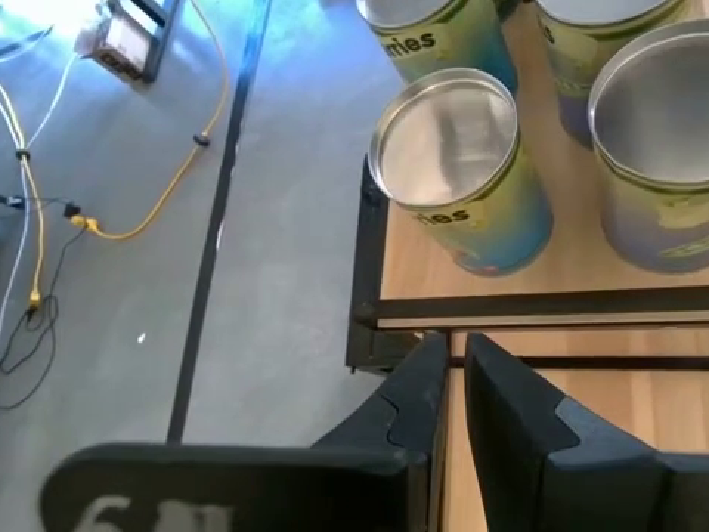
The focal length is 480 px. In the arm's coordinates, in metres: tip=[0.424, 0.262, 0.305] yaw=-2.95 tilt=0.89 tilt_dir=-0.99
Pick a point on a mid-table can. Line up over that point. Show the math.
Mid-table can: at (587, 28)
Going straight down, the gripper lands at: (595, 456)
Offset right in the image ≈ 0.047 m
Offset up in the image ≈ 0.146 m
Image right, in the arm's axes = (cos(yaw), sin(yaw)) = (cos(-2.95), sin(-2.95)) = (-0.982, -0.190)
Image up, in the arm's axes = (-sin(yaw), cos(yaw)) = (0.190, -0.982)
Move = offset right × image right + offset up × image up = 0.047 × (-0.982, -0.190) + 0.146 × (0.190, -0.982) = (-0.018, -0.152) m
Goal = tip + move = (0.424, 0.262) + (-0.018, -0.152) = (0.406, 0.110) m
Length of the move = √((-0.018)² + (-0.152)²) = 0.153 m
Lined up before the move (within 0.02 m)? 0.153 ≥ 0.02, so no
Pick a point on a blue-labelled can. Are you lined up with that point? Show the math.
Blue-labelled can: at (439, 34)
Going straight down, the gripper lands at: (595, 456)
Offset right in the image ≈ -0.019 m
Offset up in the image ≈ 0.183 m
Image right, in the arm's axes = (cos(yaw), sin(yaw)) = (cos(-2.95), sin(-2.95)) = (-0.982, -0.190)
Image up, in the arm's axes = (-sin(yaw), cos(yaw)) = (0.190, -0.982)
Move = offset right × image right + offset up × image up = -0.019 × (-0.982, -0.190) + 0.183 × (0.190, -0.982) = (0.053, -0.176) m
Goal = tip + move = (0.424, 0.262) + (0.053, -0.176) = (0.477, 0.086) m
Length of the move = √(0.053² + (-0.176)²) = 0.184 m
Lined up (within 0.02 m)? 0.184 ≥ 0.02, so no
